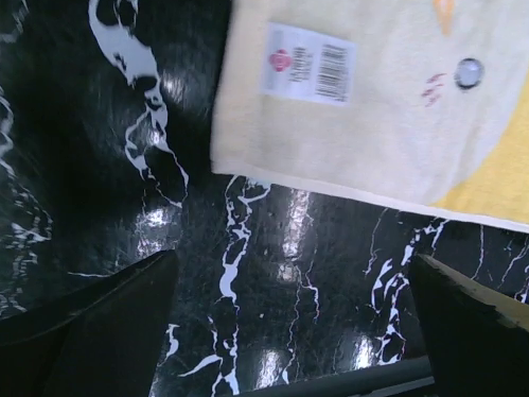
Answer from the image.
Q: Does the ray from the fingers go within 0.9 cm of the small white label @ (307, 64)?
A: no
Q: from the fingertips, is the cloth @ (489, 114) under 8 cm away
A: no
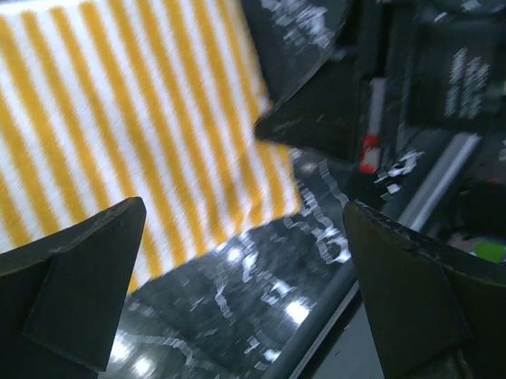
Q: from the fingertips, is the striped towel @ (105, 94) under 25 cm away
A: yes
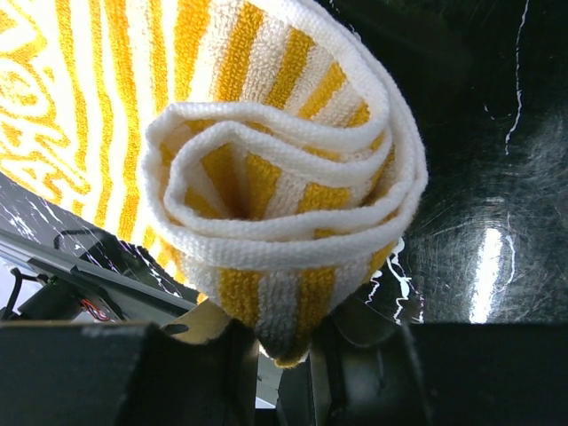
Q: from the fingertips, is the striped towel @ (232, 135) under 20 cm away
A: yes
